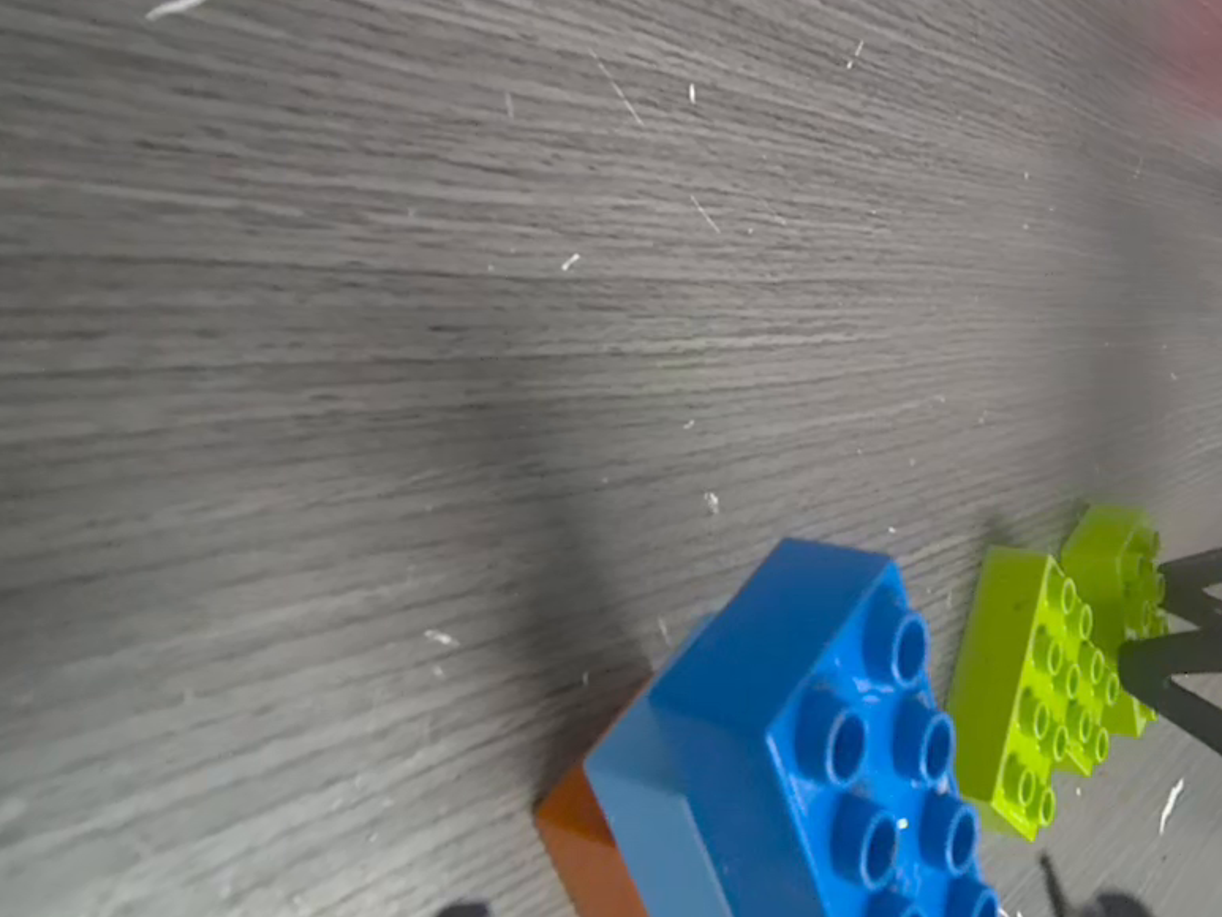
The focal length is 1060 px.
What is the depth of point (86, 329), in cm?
11.3
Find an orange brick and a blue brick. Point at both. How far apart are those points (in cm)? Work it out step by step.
Orange brick: at (577, 843), depth ≈ 16.2 cm
Blue brick: at (799, 718), depth ≈ 12.6 cm
Offset in the image plane ≈ 4.4 cm
Depth offset = 16.2 − 12.6 = 3.6 cm
Distance = √(offset in the image plane² + depth offset²) = √(4.4² + 3.6²) = 5.7 cm
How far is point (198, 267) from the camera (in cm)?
12.3
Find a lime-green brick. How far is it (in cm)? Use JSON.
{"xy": [1031, 679], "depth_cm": 27.6}
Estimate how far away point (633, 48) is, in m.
0.180
